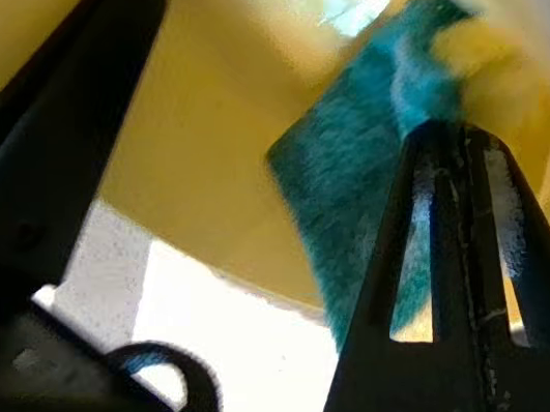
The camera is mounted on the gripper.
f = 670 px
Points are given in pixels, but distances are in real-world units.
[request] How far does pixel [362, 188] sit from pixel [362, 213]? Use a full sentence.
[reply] In the real scene, pixel [362, 213] and pixel [362, 188] are separated by 0.005 metres, point to point.
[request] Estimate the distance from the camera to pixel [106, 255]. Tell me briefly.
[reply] The distance from the camera to pixel [106, 255] is 0.403 metres.
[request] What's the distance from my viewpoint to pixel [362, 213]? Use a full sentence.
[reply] From the viewpoint of this photo, pixel [362, 213] is 0.142 metres away.
